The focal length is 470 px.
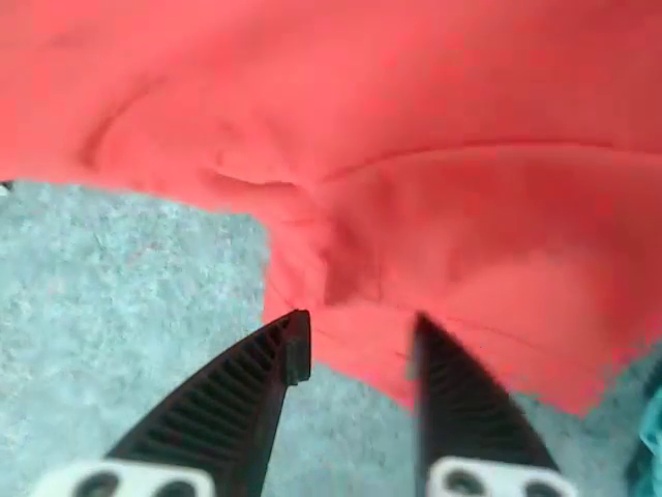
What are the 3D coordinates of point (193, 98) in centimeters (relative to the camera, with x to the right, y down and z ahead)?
(-4.3, -4.4, 13.6)

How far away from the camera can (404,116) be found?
5.32 inches

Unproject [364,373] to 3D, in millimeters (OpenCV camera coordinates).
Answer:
(9, 47, 175)

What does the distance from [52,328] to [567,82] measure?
0.191 metres

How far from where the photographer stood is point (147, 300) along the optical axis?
0.167 meters

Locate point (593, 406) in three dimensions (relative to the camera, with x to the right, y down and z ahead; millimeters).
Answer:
(97, 60, 180)

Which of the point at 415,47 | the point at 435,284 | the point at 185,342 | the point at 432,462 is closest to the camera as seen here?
the point at 432,462

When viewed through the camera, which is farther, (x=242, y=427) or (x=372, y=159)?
(x=372, y=159)

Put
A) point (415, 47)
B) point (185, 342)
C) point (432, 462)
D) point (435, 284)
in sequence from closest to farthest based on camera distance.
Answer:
1. point (432, 462)
2. point (415, 47)
3. point (435, 284)
4. point (185, 342)

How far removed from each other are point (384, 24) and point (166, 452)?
113mm

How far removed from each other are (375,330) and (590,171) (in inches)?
3.37

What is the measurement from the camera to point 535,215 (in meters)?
0.146

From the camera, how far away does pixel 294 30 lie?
0.414ft

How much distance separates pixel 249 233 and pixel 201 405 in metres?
0.071

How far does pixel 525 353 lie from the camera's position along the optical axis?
0.170 meters

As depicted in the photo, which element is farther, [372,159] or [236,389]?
[372,159]

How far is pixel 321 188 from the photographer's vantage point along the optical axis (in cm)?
14.5

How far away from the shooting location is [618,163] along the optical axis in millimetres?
138

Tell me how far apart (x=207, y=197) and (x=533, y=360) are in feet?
0.422

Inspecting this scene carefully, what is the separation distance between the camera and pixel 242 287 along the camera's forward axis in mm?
163

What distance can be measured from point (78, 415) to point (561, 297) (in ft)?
0.635

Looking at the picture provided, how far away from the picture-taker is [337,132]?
0.452 ft

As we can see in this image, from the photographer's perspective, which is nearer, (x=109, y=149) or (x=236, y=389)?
(x=236, y=389)
